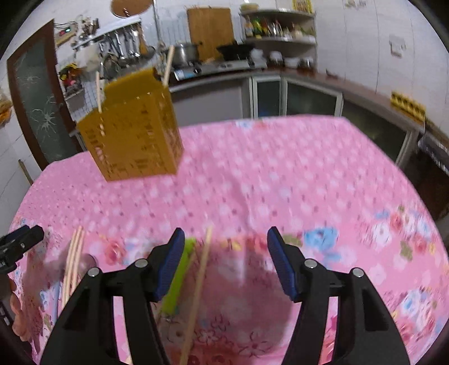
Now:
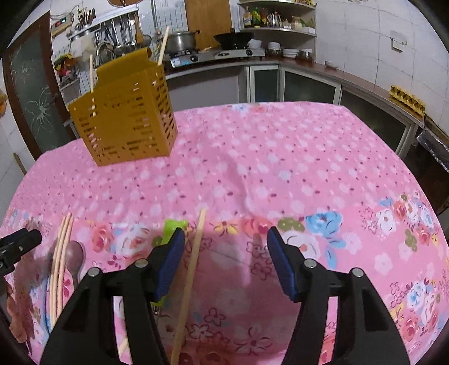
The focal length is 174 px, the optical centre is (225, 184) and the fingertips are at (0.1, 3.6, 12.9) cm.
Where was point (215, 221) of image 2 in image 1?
[221, 238]
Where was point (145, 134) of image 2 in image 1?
[153, 153]
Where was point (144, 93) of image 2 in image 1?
[152, 114]
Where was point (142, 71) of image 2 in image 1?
[149, 93]
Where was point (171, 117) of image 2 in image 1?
[177, 135]
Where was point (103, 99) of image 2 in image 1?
[112, 119]
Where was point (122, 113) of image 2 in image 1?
[130, 132]
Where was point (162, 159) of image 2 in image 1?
[169, 177]
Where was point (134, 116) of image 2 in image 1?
[142, 135]
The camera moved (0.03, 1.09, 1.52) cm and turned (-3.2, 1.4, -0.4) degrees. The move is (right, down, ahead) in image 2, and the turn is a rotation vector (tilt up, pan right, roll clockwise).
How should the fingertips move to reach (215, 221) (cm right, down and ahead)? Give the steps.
Match in image 1: (221, 238)
Lens distortion: small
Without the rotation = (221, 238) rotated by (3.2, -1.4, 0.4) degrees = (216, 228)
Shift in y = 228 - 221 = 7 px, too small to triangulate
Depth by eye ≈ 16.1 cm
Right of the camera = (x - centre x) * depth / focal length = (215 - 225) * 16.1 / 174 = -0.9 cm
Down from the camera = (y - centre y) * depth / focal length = (221 - 184) * 16.1 / 174 = 3.4 cm
Offset = (right, down, depth) - fingertips = (-0.9, 3.4, 16.1) - (0.1, 3.6, 12.9) = (-1.0, -0.2, 3.2) cm
Between the fingers? no
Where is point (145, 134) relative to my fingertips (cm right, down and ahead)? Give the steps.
Match in image 1: (153, 153)
Lens distortion: too large to triangulate
Depth by eye ≈ 21.9 cm
Right of the camera ≈ -11.2 cm
Down from the camera ≈ -7.1 cm
Offset = (right, down, depth) - fingertips = (-11.2, -7.1, 21.9) - (0.1, 3.6, 12.9) = (-11.3, -10.7, 9.0) cm
Between the fingers? no
